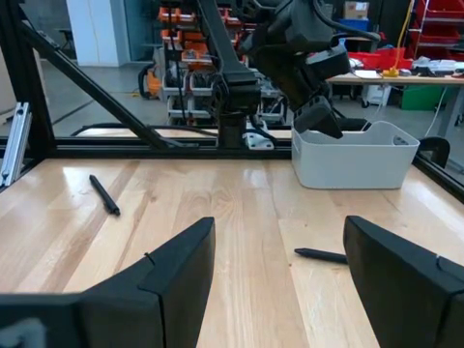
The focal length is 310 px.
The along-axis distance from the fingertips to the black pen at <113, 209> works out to 29.5 cm.
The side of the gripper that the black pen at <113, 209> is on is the left.
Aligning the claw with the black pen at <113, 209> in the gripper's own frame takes 20.1 cm left and 14.1 cm down.
